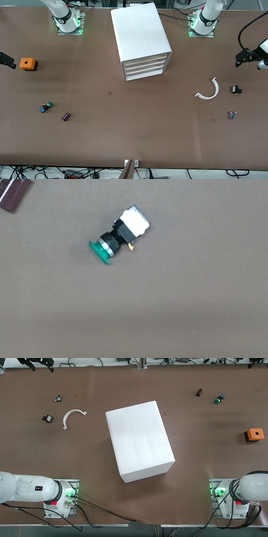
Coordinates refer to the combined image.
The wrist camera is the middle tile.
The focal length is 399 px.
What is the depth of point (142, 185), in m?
0.519
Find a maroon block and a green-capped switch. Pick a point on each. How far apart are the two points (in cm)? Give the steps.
Maroon block: pixel (11, 189), depth ≈ 50.2 cm
Green-capped switch: pixel (118, 235), depth ≈ 50.9 cm
Gap across the image ≈ 14.7 cm
Depth gap = 50.9 - 50.2 = 0.7 cm
Distance = √(gap across the image² + depth gap²) = √(14.7² + 0.7²) = 14.7 cm
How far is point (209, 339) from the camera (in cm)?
54.9
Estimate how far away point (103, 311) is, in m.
0.546
